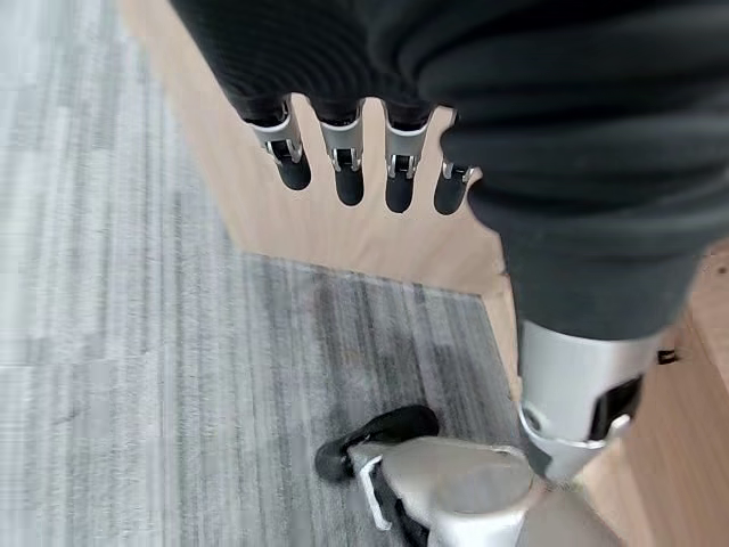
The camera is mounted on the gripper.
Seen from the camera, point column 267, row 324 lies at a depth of 55.6cm.
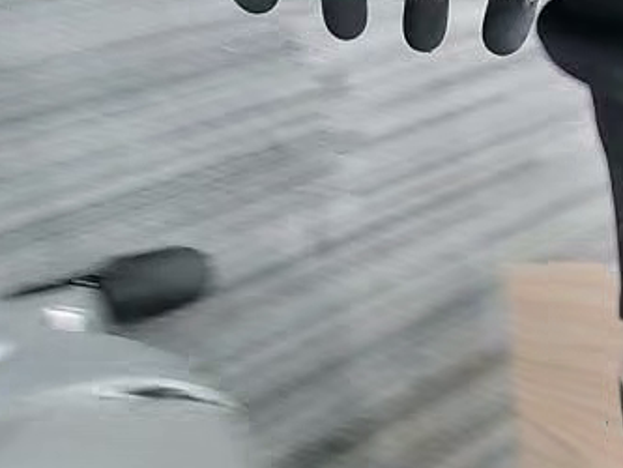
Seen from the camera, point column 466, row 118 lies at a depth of 73.4cm.
